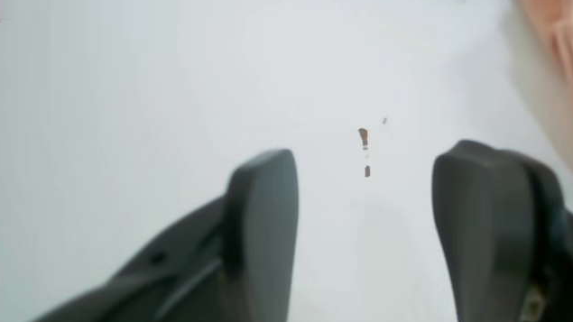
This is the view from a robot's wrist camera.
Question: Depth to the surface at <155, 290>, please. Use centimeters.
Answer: Estimated at 8 cm.

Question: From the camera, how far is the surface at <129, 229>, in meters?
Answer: 0.25 m or so.

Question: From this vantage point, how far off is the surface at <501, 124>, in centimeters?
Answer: 18 cm or so.

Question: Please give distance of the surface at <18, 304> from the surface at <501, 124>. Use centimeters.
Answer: 25 cm or so.

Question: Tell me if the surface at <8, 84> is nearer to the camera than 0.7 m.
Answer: yep

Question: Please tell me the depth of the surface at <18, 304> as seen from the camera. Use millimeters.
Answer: The camera is 268 mm from the surface at <18, 304>.

